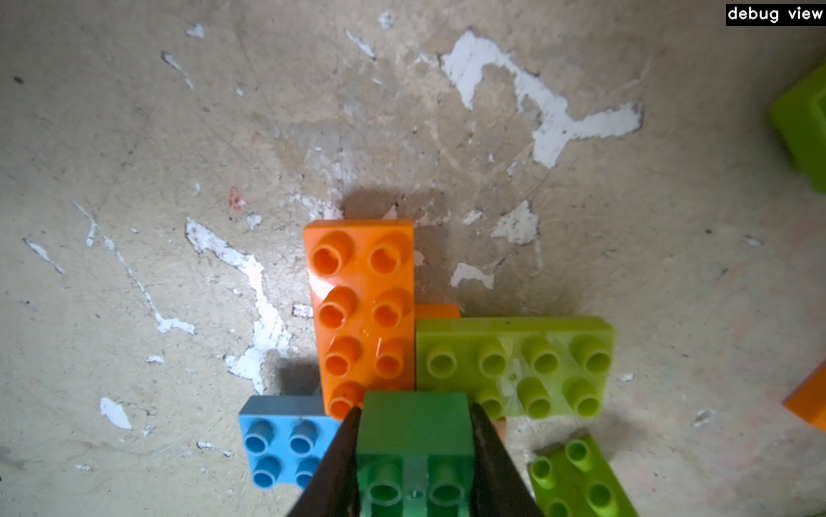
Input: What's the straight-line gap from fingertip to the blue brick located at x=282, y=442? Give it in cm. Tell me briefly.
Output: About 5.1cm straight-line.
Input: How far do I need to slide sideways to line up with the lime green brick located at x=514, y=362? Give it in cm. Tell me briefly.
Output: Just about 3.2cm right.
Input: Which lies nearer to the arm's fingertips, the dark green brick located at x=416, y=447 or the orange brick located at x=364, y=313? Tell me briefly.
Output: It's the dark green brick.
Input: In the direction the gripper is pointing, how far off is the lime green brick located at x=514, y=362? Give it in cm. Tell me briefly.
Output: Looks like 0.7cm.
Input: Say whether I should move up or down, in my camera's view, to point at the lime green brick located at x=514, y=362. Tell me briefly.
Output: Shift up, then it points at the lime green brick located at x=514, y=362.
